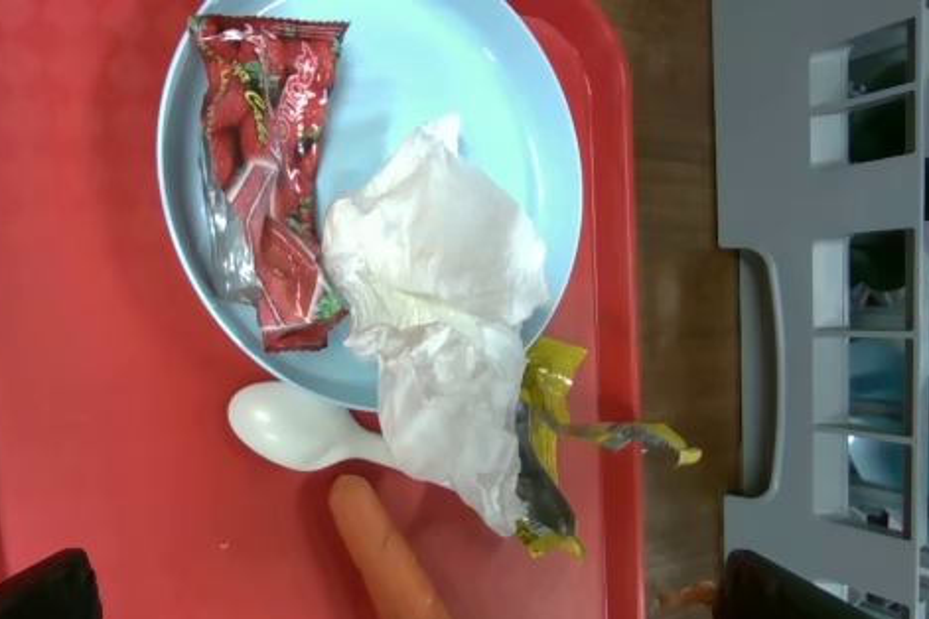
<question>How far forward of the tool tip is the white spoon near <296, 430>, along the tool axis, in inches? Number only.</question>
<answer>5.6</answer>
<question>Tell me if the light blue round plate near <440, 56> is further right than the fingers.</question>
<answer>Yep.</answer>
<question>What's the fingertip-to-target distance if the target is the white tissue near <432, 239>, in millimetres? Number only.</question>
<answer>154</answer>
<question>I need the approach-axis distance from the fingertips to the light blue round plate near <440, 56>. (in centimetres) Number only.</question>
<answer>23.4</answer>
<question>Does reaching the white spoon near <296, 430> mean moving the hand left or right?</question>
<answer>left</answer>
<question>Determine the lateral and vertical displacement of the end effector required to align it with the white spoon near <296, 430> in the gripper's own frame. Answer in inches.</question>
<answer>left 1.8, down 2.5</answer>
